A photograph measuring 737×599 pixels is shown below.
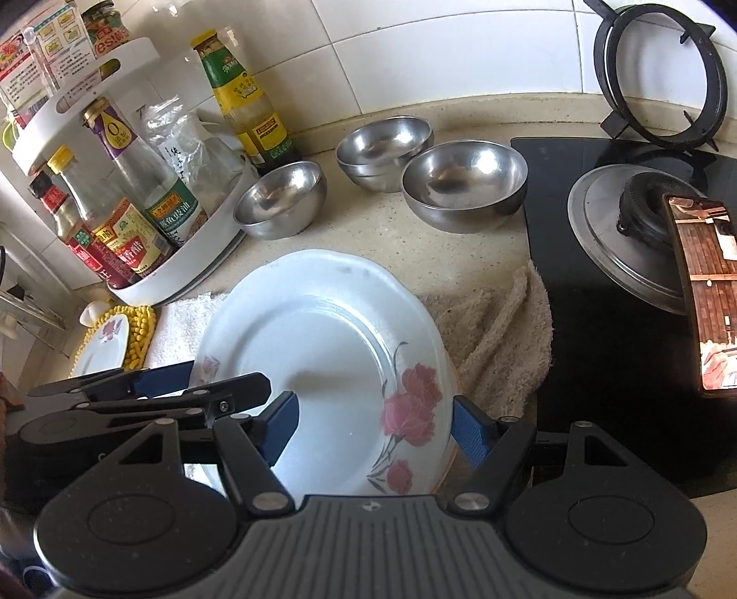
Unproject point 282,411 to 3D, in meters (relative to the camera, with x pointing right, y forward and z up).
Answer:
(-0.032, 0.119, -0.033)

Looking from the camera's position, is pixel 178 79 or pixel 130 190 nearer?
pixel 130 190

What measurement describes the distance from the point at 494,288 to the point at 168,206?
362 mm

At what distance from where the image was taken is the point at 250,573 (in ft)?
0.124

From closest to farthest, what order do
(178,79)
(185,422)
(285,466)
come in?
(185,422), (285,466), (178,79)

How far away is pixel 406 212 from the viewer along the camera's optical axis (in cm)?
34.6

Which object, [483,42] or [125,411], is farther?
[483,42]

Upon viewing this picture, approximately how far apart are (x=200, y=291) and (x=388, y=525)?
411 mm

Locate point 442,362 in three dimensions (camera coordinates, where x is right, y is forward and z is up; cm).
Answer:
(2.9, 13.7, -1.7)

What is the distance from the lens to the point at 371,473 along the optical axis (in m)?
0.139

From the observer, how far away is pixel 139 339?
0.362 meters

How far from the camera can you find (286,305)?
0.187m

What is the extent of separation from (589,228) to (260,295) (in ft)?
0.872

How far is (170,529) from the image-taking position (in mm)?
43

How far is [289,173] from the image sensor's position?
388mm

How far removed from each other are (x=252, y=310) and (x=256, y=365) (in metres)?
0.033

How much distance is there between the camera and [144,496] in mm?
49

